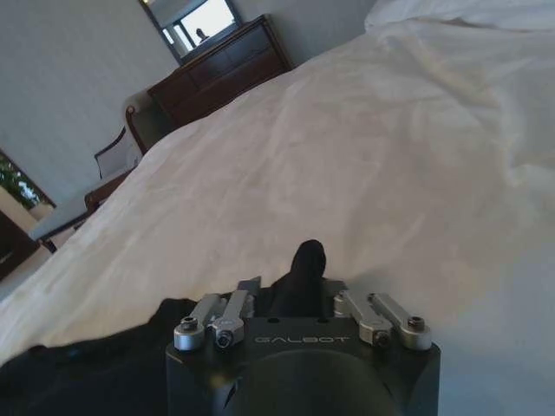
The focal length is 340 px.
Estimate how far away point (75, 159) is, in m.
3.768
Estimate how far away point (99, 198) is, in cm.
171.5
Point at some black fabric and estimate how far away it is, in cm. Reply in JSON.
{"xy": [50, 379], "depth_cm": 31.5}
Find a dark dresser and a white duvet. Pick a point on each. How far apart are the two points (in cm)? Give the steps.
Dark dresser: pixel (247, 58), depth ≈ 271.4 cm
White duvet: pixel (401, 151), depth ≈ 36.9 cm
Offset across the image ≈ 120.7 cm
Depth offset = 271.4 - 36.9 = 234.5 cm
Straight-line distance = sqrt(offset across the image^2 + depth offset^2) = sqrt(120.7^2 + 234.5^2) = 263.7 cm
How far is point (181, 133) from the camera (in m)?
1.324
